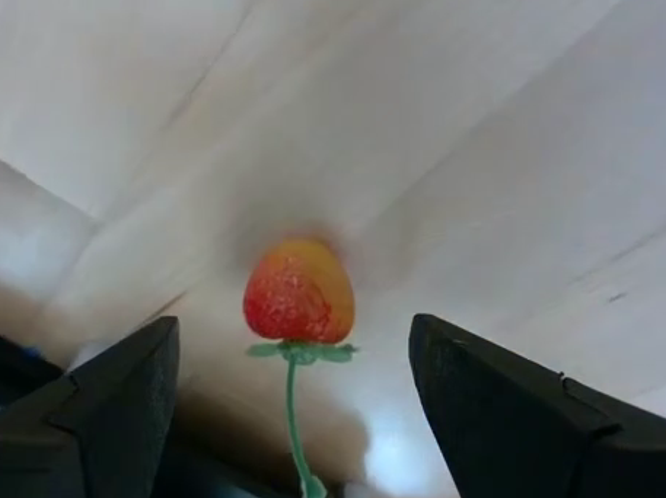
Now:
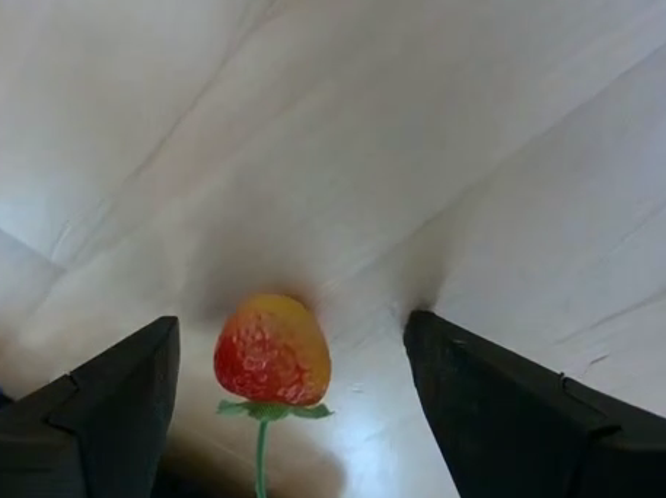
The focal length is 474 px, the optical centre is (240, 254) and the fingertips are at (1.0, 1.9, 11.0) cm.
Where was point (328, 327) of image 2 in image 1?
[350, 271]
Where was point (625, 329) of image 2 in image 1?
[636, 267]
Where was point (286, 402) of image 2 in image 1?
[313, 338]
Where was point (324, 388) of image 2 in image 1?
[349, 324]
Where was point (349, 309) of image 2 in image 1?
[368, 252]
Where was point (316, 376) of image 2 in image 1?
[342, 312]
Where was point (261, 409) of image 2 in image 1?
[289, 350]
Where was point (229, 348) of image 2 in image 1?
[258, 290]
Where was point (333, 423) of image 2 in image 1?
[358, 375]
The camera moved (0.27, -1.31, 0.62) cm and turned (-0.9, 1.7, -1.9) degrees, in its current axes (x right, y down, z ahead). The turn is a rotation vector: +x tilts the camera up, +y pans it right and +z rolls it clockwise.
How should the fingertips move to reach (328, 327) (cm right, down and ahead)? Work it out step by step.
Same point in image 1: (350, 271)
Lens distortion: small
With the camera's turn undone = (350, 271) rotated by (0.9, -1.7, 1.9) degrees = (335, 267)
Disparity in y = 267 - 327 = -60 px
Pixels from centre = 267 - 254 = 13 px
Depth = (focal length * move down - pixels from centre * move ahead) / disparity = (474 * (-1.31) - 13 * 0.62) / (-60) = (-620.94 - 8.06) / (-60) = -629 / (-60) = 10.5 cm
Right of the camera = (x - centre x) * depth / focal length = (328 - 240) * 10.5 / 474 = 1.9 cm
Down from the camera = (y - centre y) * depth / focal length = (327 - 254) * 10.5 / 474 = 1.6 cm
From the fingertips = (right, down, depth) - fingertips = (1.9, 1.6, 10.5) - (1.0, 1.9, 11.0) = (0.9, -0.3, -0.5) cm
Would closing now pinch that exact spot? yes
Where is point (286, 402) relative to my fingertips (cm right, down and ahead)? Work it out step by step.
Same point in image 1: (313, 338)
Lens distortion: small
With the camera's turn undone = (313, 338) rotated by (0.9, -1.7, 1.9) degrees = (296, 332)
Disparity in y = 332 - 402 = -70 px
Pixels from centre = 332 - 254 = 78 px
Depth = (focal length * move down - pixels from centre * move ahead) / disparity = (474 * (-1.31) - 78 * 0.62) / (-70) = (-620.94 - 48.36) / (-70) = -669.3 / (-70) = 9.6 cm
Right of the camera = (x - centre x) * depth / focal length = (286 - 240) * 9.6 / 474 = 0.9 cm
Down from the camera = (y - centre y) * depth / focal length = (402 - 254) * 9.6 / 474 = 3.0 cm
From the fingertips = (right, down, depth) - fingertips = (0.9, 3.0, 9.6) - (1.0, 1.9, 11.0) = (-0.1, 1.1, -1.4) cm
Would closing now pinch that exact spot? yes
